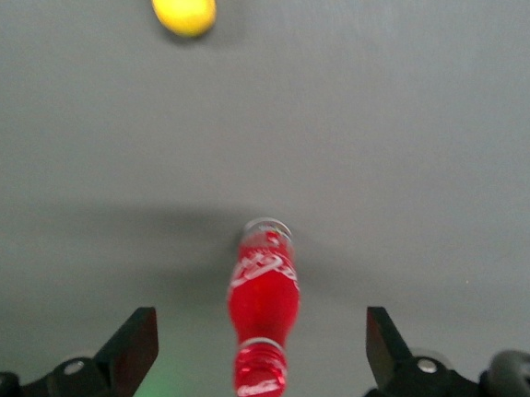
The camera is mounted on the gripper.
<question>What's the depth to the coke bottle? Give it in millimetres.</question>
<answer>200</answer>
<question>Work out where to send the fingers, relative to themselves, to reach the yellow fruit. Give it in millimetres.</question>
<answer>62 to the left / 178 up / 127 forward</answer>
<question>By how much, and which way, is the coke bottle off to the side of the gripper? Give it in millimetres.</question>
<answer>1 to the right</answer>
